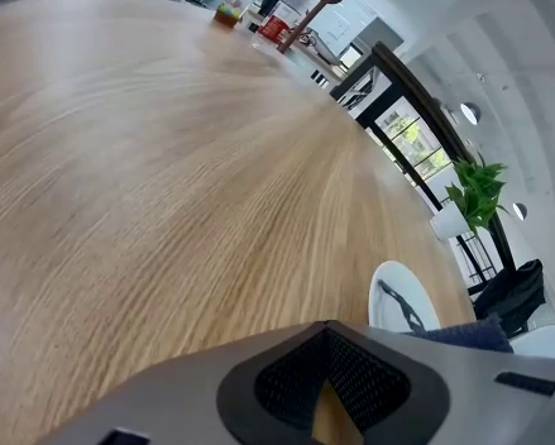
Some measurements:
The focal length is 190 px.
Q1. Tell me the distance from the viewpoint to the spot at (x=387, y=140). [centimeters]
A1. 69.0 cm

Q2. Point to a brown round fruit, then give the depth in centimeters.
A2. no brown round fruit in this image

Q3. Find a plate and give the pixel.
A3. (x=400, y=292)

